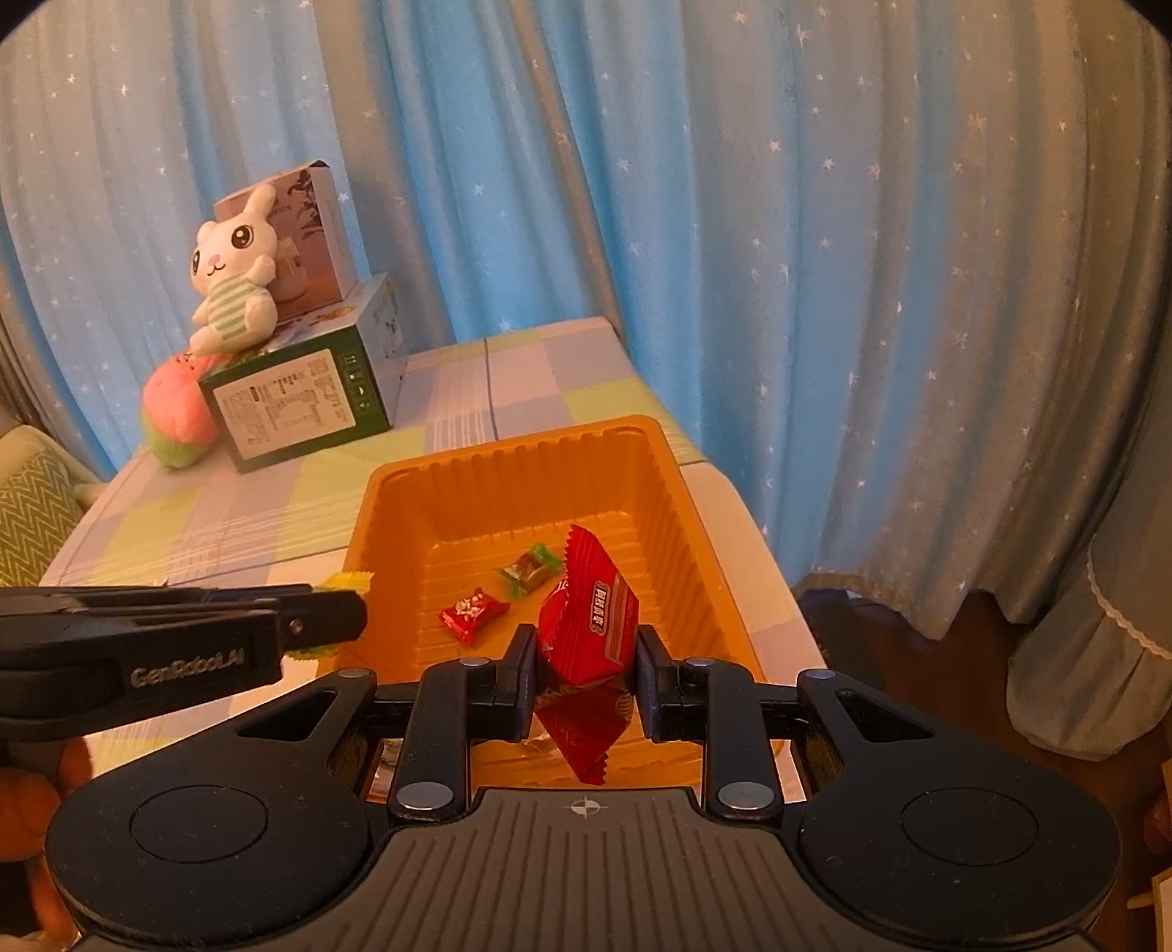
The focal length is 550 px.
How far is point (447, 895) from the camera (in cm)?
4.1
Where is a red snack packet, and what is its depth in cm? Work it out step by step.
Pixel: (477, 609)
Opposite edges: (452, 631), (491, 595)
Size in the image = sqrt((491 - 452)**2 + (631 - 595)**2) = 53 px
Real size ~ 3.4 cm
Depth = focal length * real size / size in the image = 550 * 3.4 / 53 = 35.3 cm
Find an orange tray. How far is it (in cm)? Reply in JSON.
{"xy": [441, 520], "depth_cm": 41.4}
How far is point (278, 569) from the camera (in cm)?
42.5
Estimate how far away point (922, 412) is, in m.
0.857
